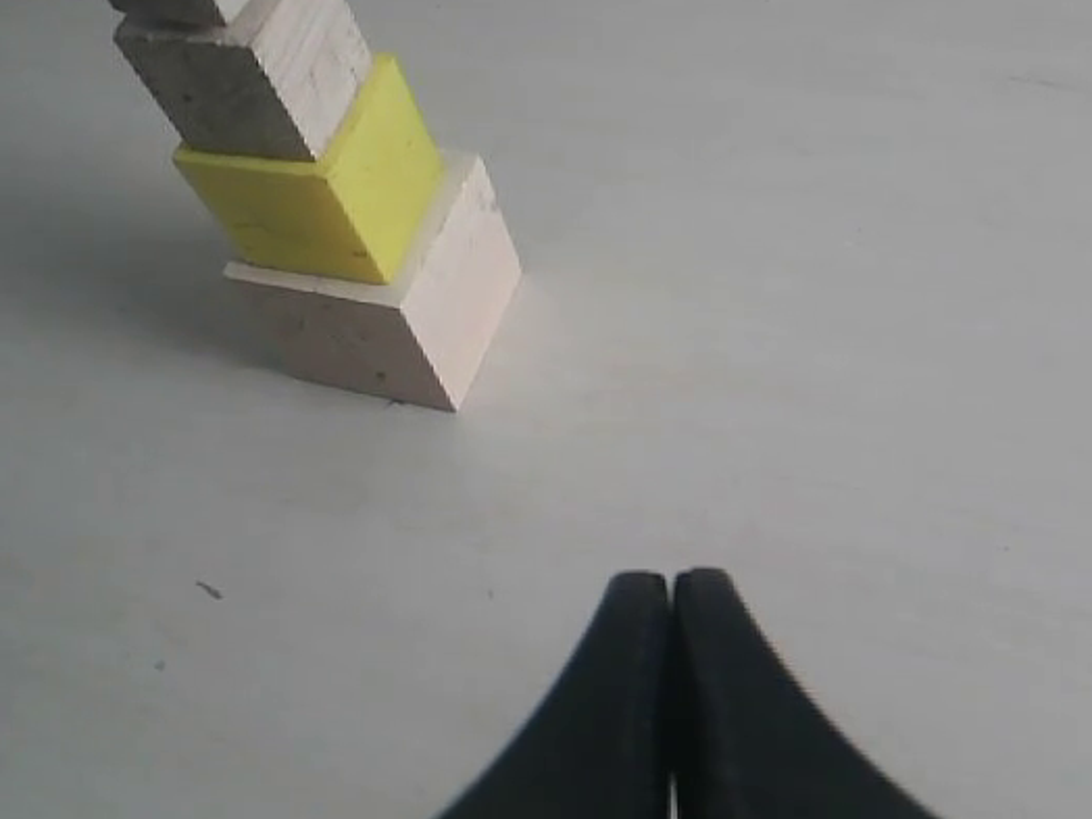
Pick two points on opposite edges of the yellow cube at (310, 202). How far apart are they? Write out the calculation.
Physical size ~ 8.3 cm
Edge pixels: (232, 238), (435, 146)
Size in the image = sqrt((435 - 232)**2 + (238 - 146)**2) = 223 px
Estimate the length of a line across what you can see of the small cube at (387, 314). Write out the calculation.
Physical size ~ 11.2 cm
Edge pixels: (287, 364), (515, 251)
Size in the image = sqrt((515 - 287)**2 + (364 - 251)**2) = 254 px
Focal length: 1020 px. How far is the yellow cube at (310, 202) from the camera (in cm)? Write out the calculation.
Distance = focal length * physical size / size in the image = 1020 * 8.3 / 223 = 38.0 cm
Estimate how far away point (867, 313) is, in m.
0.455
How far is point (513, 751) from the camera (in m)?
0.079
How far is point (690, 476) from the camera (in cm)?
42.1
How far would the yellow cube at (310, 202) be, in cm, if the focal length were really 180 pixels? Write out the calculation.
Distance = focal length * physical size / size in the image = 180 * 8.3 / 223 = 6.7 cm
